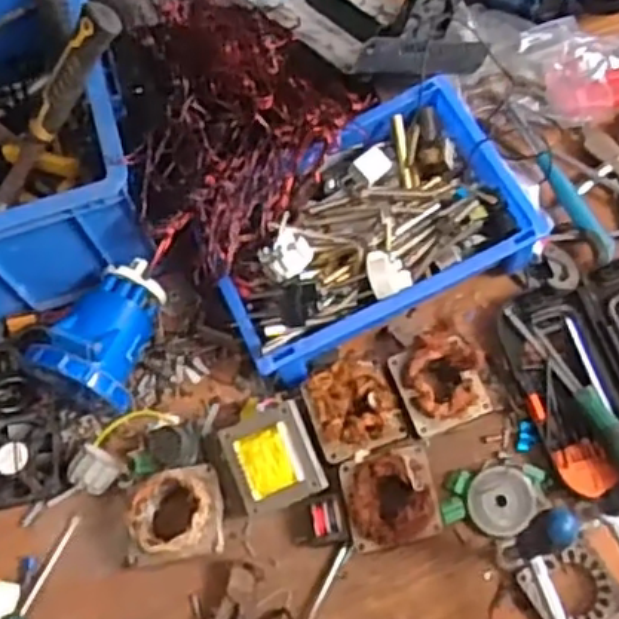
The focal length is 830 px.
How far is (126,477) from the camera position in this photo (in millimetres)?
836

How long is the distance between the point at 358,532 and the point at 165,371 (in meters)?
0.263

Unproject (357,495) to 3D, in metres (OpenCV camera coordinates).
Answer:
(0.044, 0.168, 0.772)

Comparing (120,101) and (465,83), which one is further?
(465,83)

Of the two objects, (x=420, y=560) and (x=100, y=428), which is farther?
(x=100, y=428)

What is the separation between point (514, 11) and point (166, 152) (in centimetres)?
46.8

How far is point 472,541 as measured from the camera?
0.785 metres

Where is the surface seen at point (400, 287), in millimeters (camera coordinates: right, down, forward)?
(88, -22, 809)

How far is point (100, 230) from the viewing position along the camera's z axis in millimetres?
830

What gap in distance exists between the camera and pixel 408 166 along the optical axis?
0.855 metres

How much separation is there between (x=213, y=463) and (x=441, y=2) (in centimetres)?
55.4

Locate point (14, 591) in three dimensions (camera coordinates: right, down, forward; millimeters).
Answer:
(-266, 254, 810)

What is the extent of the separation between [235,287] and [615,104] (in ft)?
1.650

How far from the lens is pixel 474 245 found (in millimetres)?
838

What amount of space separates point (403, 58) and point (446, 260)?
0.705 ft

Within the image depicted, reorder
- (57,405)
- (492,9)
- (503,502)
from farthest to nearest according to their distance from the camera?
(492,9) → (57,405) → (503,502)

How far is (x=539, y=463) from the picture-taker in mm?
791

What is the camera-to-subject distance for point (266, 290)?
2.742 feet

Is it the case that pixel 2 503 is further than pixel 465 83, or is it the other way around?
pixel 465 83

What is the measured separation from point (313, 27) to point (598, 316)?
0.440 m

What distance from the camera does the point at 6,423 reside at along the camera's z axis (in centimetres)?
86.0

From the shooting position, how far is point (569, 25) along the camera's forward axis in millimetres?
955

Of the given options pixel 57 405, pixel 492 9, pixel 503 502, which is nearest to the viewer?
pixel 503 502
